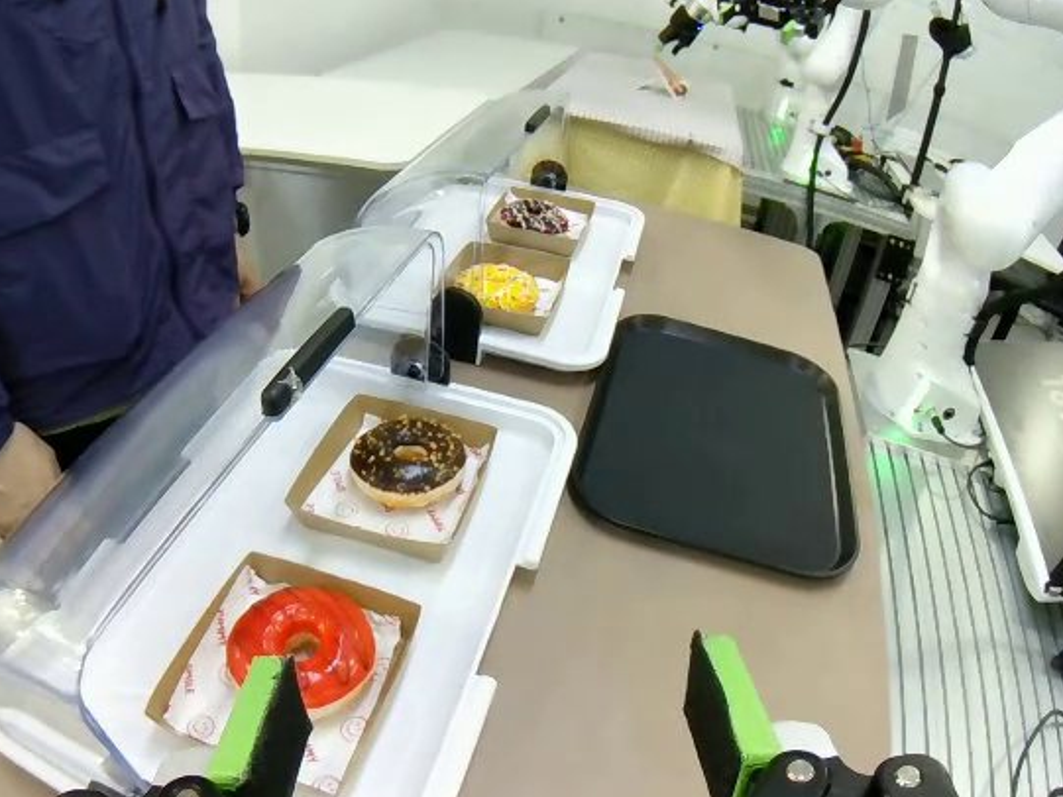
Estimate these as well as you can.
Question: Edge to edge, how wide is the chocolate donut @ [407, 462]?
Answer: I'd estimate 9.0cm.

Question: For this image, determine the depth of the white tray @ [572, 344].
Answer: 74.4cm, roughly.

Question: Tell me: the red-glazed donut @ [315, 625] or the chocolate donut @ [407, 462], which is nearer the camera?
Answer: The red-glazed donut is closer.

